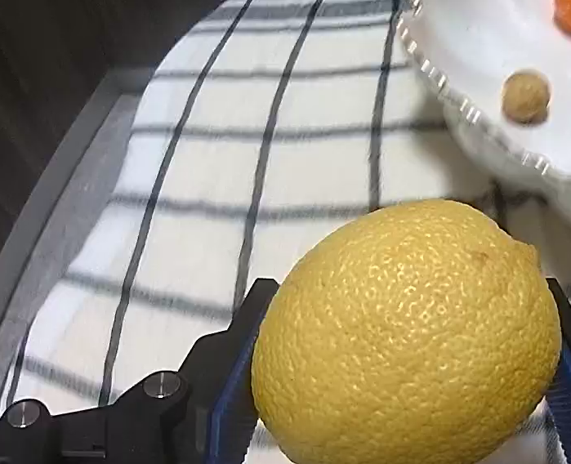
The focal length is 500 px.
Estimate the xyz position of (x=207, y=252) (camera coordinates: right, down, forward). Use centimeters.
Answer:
(-3.9, 1.0, 24.6)

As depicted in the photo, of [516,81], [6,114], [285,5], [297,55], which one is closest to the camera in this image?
[516,81]

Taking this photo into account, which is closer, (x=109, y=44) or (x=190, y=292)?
(x=190, y=292)

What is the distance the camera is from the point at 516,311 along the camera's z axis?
74 mm

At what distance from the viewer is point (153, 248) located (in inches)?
10.02

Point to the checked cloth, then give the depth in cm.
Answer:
(247, 112), 29.9 cm

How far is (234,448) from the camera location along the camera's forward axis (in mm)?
81

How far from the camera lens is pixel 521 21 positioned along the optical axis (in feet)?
0.899

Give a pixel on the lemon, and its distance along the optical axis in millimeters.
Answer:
(406, 344), 73 millimeters

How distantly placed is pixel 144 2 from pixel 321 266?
1010 millimetres

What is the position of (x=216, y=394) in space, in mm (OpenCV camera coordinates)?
(-13, 27, 82)

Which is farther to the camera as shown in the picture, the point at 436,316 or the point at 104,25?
the point at 104,25

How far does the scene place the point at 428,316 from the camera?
0.240ft

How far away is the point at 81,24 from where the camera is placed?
99.1cm

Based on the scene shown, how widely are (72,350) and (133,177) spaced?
10.9cm

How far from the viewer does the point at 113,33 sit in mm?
1019

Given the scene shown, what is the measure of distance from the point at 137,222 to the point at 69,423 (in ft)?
0.645

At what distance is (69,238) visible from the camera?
3.175 ft

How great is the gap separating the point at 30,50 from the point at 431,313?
1023mm
